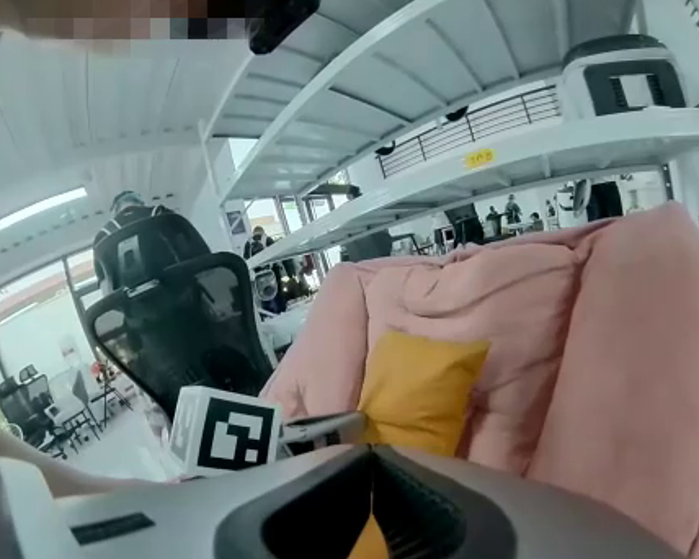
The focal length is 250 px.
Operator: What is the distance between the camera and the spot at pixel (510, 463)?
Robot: About 20.0cm.
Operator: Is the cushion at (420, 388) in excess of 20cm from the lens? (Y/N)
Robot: Y.
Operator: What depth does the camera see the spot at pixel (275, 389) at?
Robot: About 48.0cm.
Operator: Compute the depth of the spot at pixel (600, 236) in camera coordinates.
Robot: About 19.5cm.
